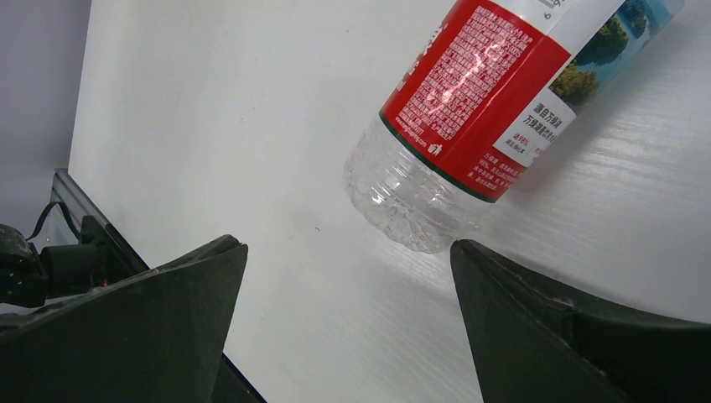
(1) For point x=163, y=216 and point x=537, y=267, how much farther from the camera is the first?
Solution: ~22.6 cm.
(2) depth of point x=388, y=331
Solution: ~21.2 cm.
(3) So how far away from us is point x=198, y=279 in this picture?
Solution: ~10.6 cm.
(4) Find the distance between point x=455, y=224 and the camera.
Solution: ~14.5 cm.
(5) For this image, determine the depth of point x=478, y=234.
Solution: ~18.0 cm.
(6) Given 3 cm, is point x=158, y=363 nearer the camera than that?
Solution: No.
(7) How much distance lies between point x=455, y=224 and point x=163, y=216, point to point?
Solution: ~34.6 cm.
